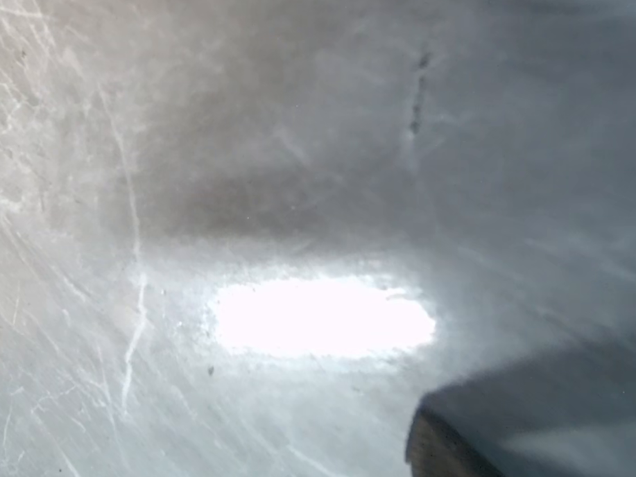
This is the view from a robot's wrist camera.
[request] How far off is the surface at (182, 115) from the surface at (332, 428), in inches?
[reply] approx. 3 inches
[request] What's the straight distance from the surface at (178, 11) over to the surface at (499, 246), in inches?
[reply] approx. 3 inches
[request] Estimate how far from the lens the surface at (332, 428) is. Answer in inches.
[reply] approx. 5 inches
